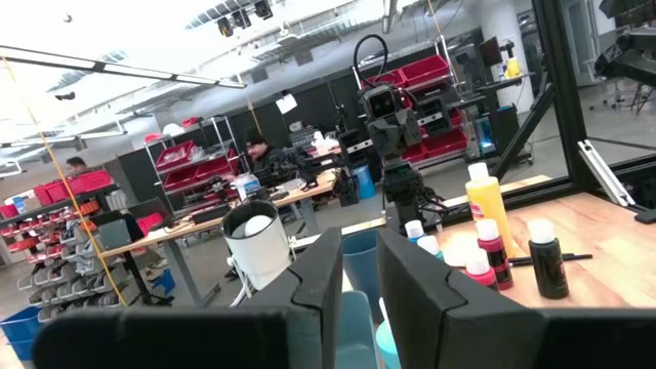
**Question:** What's the remaining forward stroke to the white cap at x=486, y=224?
(1) 12.5in
(2) 7.8in
(3) 4.9in
**Answer:** (1)

**Question:** lateral offset of the white cap at x=486, y=224 from the gripper fingers?
(1) 8.0in right
(2) 8.0in left
**Answer:** (1)

